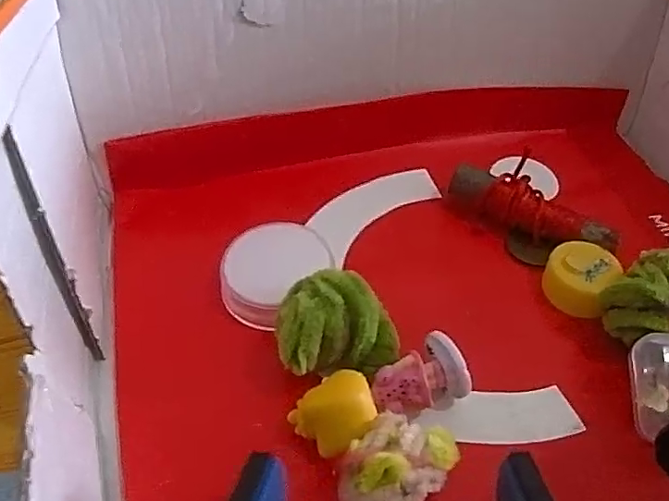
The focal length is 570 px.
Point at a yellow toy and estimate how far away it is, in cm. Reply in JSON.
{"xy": [336, 412], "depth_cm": 14.5}
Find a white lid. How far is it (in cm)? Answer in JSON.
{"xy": [271, 274], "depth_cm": 18.4}
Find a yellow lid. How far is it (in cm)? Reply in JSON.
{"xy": [581, 278], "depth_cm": 19.3}
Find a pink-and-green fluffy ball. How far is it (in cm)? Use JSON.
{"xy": [396, 479], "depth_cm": 13.1}
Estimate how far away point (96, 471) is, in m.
0.140
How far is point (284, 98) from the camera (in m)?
0.218
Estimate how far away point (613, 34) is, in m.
0.237
